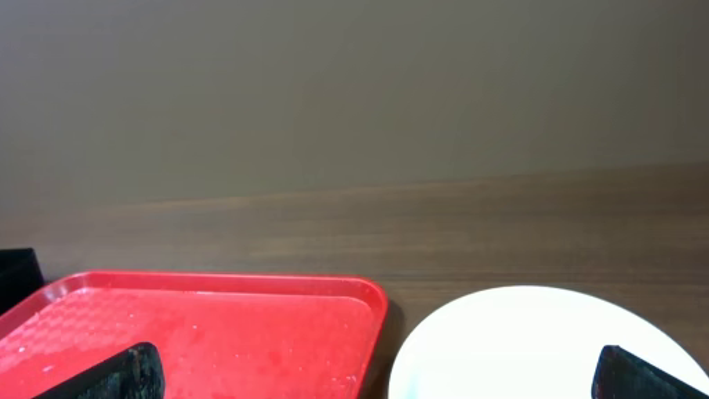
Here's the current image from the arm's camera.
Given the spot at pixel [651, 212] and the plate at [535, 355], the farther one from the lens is the spot at pixel [651, 212].
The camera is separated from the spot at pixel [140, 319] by 45.1 cm.
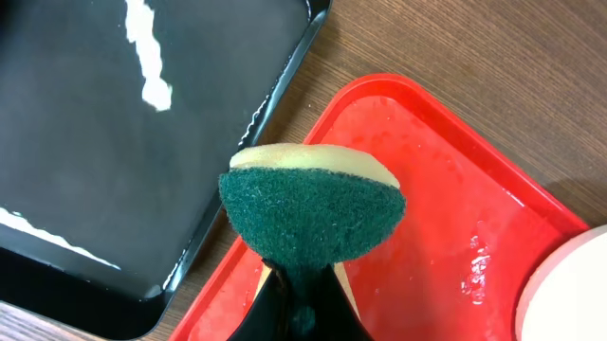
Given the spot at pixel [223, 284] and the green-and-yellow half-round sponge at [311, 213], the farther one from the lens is the spot at pixel [223, 284].
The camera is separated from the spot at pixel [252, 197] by 7.8 cm.
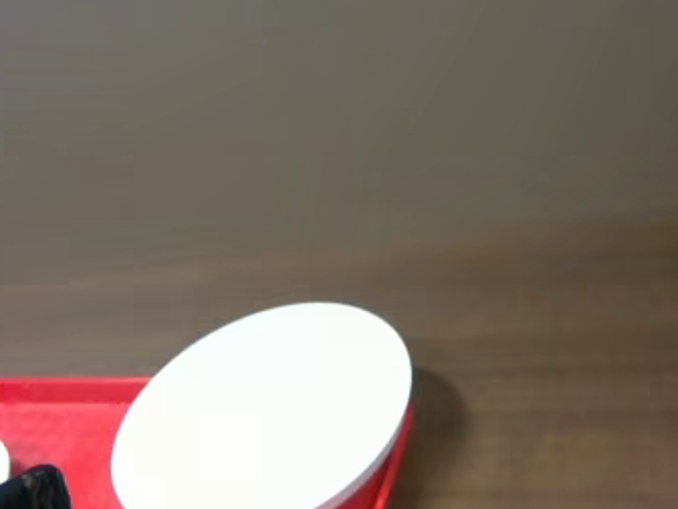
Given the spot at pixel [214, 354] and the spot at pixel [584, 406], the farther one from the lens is the spot at pixel [214, 354].
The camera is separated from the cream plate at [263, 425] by 41.8 cm.
